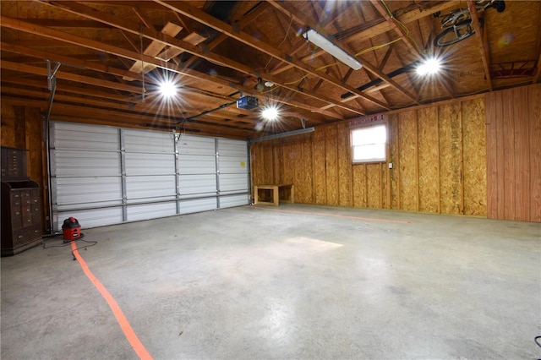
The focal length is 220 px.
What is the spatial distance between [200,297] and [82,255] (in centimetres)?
284

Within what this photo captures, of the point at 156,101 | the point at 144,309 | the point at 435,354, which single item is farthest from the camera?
the point at 156,101

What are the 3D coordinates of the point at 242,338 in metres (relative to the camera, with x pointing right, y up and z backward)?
(-0.22, -1.22, -1.69)

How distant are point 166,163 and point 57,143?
2.75 metres

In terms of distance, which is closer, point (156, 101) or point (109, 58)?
point (109, 58)

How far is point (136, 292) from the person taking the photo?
2.44m

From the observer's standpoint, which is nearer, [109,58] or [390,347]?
[390,347]

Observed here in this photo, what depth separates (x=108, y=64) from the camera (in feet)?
13.3

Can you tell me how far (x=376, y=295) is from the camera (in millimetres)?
2234

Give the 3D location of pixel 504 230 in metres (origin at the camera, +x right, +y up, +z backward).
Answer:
(4.74, -1.02, -4.46)

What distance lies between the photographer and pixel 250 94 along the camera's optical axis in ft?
16.3

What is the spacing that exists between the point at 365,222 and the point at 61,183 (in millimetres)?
7841

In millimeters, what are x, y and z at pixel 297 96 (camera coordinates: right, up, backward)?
(728, 2276, -6020)

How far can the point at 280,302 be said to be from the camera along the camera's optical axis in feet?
7.08

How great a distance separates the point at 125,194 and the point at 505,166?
1019 cm

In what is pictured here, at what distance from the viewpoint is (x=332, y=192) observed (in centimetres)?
861

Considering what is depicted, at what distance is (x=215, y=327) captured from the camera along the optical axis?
5.99ft

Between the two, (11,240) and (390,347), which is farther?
(11,240)

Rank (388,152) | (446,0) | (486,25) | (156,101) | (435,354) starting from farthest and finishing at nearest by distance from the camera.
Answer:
(388,152) > (156,101) > (486,25) > (446,0) > (435,354)

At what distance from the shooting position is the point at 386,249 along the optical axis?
354cm

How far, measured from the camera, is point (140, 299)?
229 cm

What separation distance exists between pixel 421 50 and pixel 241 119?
507 centimetres

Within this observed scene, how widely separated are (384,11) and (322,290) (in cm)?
325
